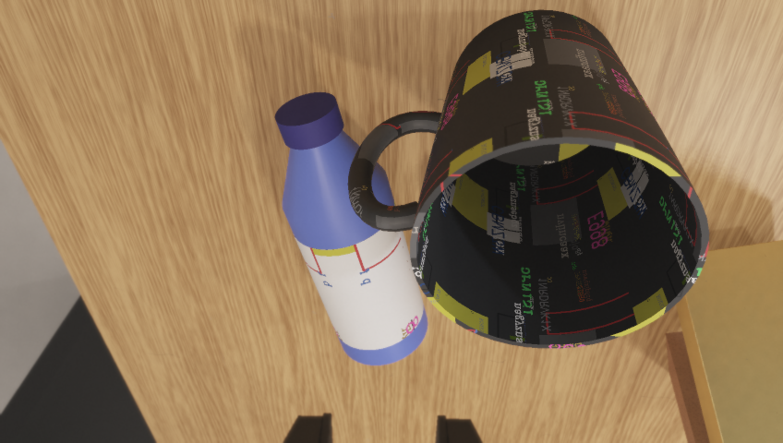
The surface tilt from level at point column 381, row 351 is 11 degrees.
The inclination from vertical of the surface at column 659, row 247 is 4 degrees.
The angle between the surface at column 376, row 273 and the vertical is 55 degrees.
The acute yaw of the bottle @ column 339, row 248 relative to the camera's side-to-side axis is 77 degrees.
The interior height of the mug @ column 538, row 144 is 4.3 inches.
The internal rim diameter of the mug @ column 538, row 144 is 3.7 inches.
